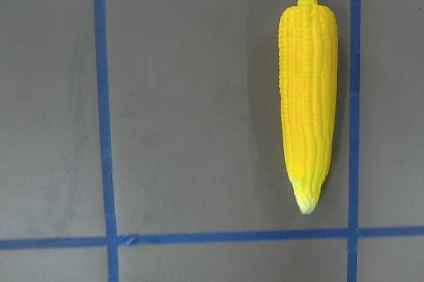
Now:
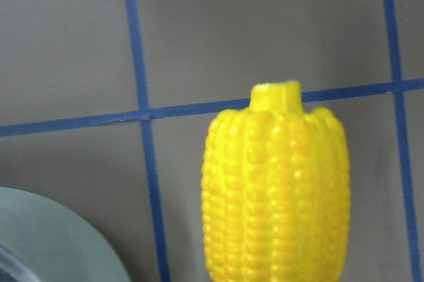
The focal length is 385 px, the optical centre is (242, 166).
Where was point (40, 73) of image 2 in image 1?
out of view
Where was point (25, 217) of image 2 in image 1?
out of view
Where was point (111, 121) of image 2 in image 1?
out of view
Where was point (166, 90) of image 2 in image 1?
out of view
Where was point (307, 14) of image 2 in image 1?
out of view
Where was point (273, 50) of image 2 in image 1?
out of view
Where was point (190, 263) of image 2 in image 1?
out of view
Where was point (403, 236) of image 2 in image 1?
[95, 142]
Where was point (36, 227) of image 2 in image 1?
out of view
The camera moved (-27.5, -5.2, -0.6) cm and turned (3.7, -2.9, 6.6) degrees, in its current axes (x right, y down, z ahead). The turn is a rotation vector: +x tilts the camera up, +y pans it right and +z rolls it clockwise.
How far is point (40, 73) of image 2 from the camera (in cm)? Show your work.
Same point in image 1: out of view, so can't triangulate
Depth by eye ≈ 35.6 cm
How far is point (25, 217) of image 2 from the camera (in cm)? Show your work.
Same point in image 1: out of view, so can't triangulate
Depth by eye ≈ 26.1 cm
